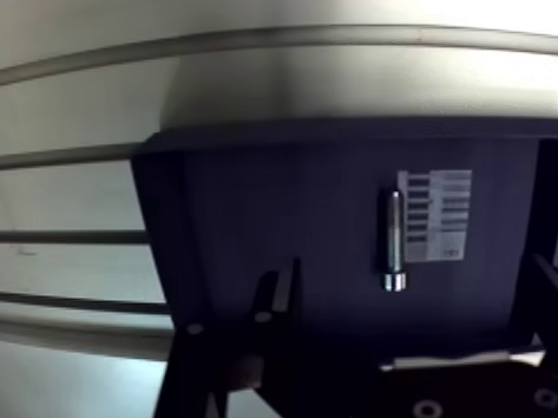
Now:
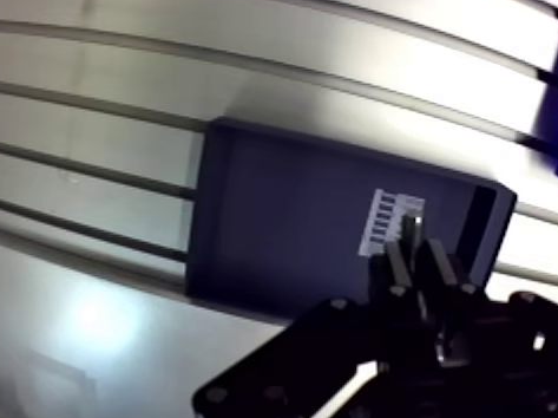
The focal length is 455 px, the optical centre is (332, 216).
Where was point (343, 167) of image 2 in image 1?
[343, 152]
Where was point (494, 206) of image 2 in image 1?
out of view
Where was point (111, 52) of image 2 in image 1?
[9, 93]
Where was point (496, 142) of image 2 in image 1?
[551, 62]
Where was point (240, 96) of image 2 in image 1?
[173, 95]
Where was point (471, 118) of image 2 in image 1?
[510, 36]
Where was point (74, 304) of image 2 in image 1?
[84, 381]
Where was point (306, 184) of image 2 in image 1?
[298, 189]
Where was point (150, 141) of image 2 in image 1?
[89, 185]
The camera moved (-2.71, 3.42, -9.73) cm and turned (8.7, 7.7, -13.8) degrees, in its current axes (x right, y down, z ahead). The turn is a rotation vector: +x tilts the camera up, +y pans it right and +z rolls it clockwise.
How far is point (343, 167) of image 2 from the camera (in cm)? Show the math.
Same point in image 1: (343, 152)
Lens distortion: small
Without the rotation = (343, 152) rotated by (-8.7, -7.7, 13.8) degrees = (289, 218)
Parallax in x = 289 - 343 = -54 px
Pixels from centre = 289 - 332 = -43 px
Depth = (focal length * move right - pixels from centre * move ahead) / parallax = (455 * (-2.71) - (-43) * (-9.73)) / (-54) = (-1233.05 - 418.39) / (-54) = -1651.44 / (-54) = 30.6 cm
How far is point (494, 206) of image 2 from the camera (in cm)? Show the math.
Same point in image 1: out of view, so can't triangulate
Depth: about 29.3 cm
